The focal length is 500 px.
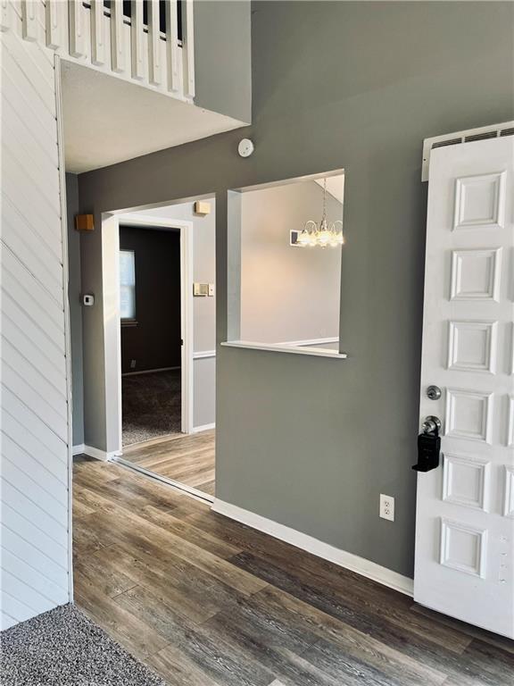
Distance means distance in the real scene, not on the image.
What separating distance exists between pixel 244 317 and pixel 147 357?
13.1ft

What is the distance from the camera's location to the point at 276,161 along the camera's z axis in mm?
2883

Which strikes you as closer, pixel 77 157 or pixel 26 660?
pixel 26 660

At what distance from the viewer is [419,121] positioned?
2291mm

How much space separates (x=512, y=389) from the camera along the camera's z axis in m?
2.00

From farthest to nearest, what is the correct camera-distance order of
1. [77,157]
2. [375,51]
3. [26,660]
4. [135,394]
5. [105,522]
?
1. [135,394]
2. [77,157]
3. [105,522]
4. [375,51]
5. [26,660]

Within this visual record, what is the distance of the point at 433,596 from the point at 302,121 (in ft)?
8.09

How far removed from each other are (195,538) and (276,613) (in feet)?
2.75

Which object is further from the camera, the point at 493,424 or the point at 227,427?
the point at 227,427

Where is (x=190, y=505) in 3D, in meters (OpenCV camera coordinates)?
(-0.46, 1.12, 3.48)

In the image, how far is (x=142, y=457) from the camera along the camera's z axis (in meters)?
4.42

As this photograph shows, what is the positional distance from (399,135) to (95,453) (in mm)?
3549

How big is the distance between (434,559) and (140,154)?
3232 mm

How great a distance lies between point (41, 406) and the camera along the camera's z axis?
2203 millimetres

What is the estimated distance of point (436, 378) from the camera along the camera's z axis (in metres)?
2.20

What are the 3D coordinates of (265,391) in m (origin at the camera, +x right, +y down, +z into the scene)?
(0.05, 0.30, 3.05)

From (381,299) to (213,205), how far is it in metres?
3.02

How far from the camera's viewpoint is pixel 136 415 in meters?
5.84

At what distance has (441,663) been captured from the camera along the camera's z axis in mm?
1988

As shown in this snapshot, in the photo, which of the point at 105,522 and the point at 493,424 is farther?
the point at 105,522

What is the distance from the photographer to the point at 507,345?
6.55 feet

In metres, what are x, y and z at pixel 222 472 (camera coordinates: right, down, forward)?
(-0.23, 0.86, 3.35)

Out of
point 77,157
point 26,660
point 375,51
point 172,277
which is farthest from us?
point 172,277
